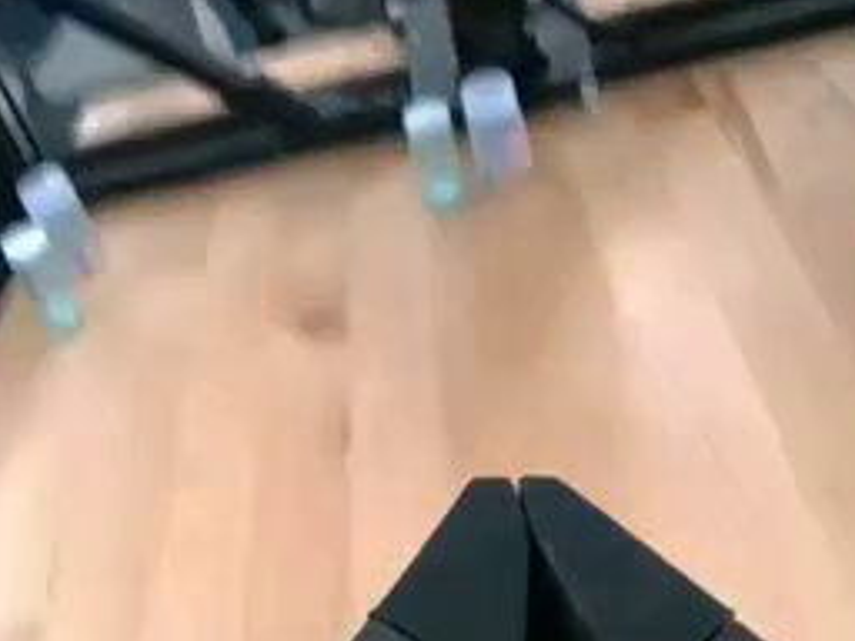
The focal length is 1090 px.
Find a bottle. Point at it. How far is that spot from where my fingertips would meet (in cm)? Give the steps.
Where the fingertips would meet: pixel (523, 520), depth: about 10.9 cm
Bottle: pixel (432, 135), depth: about 64.0 cm
Ahead = object depth - fingertip depth = 64.0 - 10.9 = 53.1 cm
Right of the fingertips: about -0.2 cm
Down from the fingertips: about -13.7 cm
Straight-line distance = sqrt(ahead^2 + right^2 + down^2) = sqrt(53.1^2 + (-0.2)^2 + (-13.7)^2) = 54.8 cm
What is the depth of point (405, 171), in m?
0.72
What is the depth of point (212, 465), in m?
0.54
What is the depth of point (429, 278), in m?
0.62
